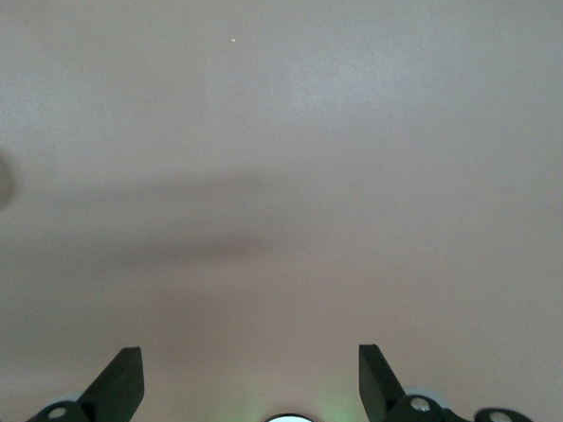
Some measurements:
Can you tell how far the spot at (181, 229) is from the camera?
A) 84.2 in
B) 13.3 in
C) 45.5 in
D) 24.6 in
D)
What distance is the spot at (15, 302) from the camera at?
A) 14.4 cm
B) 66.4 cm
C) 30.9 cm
B)
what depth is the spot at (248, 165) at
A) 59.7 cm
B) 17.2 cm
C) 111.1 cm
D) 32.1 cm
A)
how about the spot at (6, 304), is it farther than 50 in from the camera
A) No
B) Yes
A)
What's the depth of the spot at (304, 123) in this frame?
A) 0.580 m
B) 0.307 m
A)
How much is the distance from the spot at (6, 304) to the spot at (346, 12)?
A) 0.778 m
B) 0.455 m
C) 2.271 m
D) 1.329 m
A)
